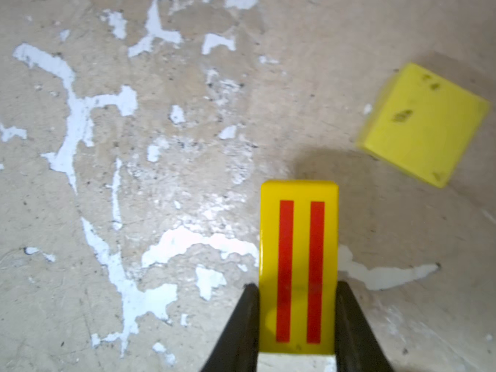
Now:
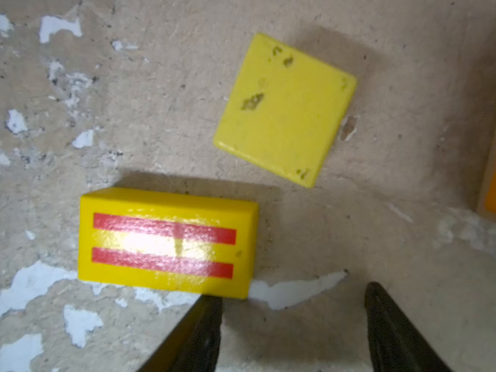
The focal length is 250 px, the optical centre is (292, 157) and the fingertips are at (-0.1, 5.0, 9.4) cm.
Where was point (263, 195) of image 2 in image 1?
[370, 191]
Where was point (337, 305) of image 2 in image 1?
[426, 294]
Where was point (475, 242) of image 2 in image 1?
out of view
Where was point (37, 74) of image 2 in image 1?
[197, 78]
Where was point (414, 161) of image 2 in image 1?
out of view
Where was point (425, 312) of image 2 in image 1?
out of view
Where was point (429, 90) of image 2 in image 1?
out of view
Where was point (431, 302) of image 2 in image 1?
out of view
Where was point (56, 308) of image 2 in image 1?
[191, 265]
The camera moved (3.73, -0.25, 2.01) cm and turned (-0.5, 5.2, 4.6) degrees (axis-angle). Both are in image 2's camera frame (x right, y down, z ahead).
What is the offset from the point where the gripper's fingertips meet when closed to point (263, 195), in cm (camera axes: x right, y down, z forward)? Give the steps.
Match in image 1: (370, 191)
Lens distortion: small
With the camera's turn undone = (370, 191) rotated by (0.5, -5.2, -4.6) degrees = (348, 183)
Shift in x = 348 - 263 = 85 px
Pixels from centre = 348 - 292 = 56 px
Depth = (focal length * move right - pixels from centre * move ahead) / shift = (250 * 3.73 - 56 * 2.01) / 85 = (932.5 - 112.56) / 85 = 819.94 / 85 = 9.6 cm
Right of the camera = (x - centre x) * depth / focal length = (263 - 292) * 9.6 / 250 = -1.1 cm
Down from the camera = (y - centre y) * depth / focal length = (195 - 157) * 9.6 / 250 = 1.5 cm
Offset = (right, down, depth) - fingertips = (-1.1, 1.5, 9.6) - (-0.1, 5.0, 9.4) = (-1.0, -3.5, 0.2) cm
Is that point where the fingertips would close? no
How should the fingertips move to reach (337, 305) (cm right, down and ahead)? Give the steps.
Match in image 1: (426, 294)
Lens distortion: small
With the camera's turn undone = (426, 294) rotated by (0.5, -5.2, -4.6) degrees = (407, 275)
Shift in x = 407 - 337 = 70 px
Pixels from centre = 407 - 292 = 115 px
Depth = (focal length * move right - pixels from centre * move ahead) / shift = (250 * 3.73 - 115 * 2.01) / 70 = (932.5 - 231.15) / 70 = 701.35 / 70 = 10.0 cm
Right of the camera: about 1.8 cm
Down from the camera: about 5.6 cm
Offset = (right, down, depth) - fingertips = (1.8, 5.6, 10.0) - (-0.1, 5.0, 9.4) = (1.9, 0.6, 0.6) cm
Is that point where the fingertips would close? yes
